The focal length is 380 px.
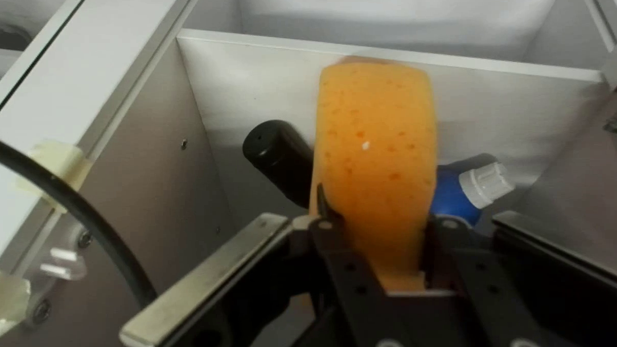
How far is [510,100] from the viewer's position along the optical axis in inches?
8.35

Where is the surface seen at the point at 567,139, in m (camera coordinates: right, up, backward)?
(0.152, 0.020, -0.224)

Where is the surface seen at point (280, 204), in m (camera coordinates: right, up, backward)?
(-0.025, -0.028, -0.340)

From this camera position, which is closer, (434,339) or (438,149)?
(434,339)

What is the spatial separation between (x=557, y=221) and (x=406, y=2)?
0.185m

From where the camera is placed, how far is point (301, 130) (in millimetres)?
263

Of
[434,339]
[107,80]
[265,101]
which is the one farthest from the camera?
[265,101]

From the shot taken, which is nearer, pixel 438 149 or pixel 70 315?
pixel 70 315

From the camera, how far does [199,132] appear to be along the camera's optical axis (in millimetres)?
275

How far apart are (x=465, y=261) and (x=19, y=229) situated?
0.490 feet

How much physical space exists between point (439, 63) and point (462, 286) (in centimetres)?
14.6

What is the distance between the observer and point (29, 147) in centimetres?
15.6

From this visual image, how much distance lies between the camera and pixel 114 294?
0.616 feet

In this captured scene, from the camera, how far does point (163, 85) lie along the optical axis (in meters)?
0.216

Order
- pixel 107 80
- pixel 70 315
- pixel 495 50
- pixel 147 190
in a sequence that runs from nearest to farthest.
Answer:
pixel 70 315 → pixel 107 80 → pixel 147 190 → pixel 495 50

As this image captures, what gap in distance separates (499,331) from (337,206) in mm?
78

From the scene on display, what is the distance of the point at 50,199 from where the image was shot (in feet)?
0.478

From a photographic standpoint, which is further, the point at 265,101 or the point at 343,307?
the point at 265,101

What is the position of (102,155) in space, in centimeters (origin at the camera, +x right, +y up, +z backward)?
(-9.4, 0.8, -17.0)

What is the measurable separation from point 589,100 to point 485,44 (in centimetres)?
12.2

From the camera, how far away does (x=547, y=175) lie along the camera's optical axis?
0.244 metres

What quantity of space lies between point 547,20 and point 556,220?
0.490 ft

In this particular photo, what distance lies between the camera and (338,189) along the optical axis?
0.143m
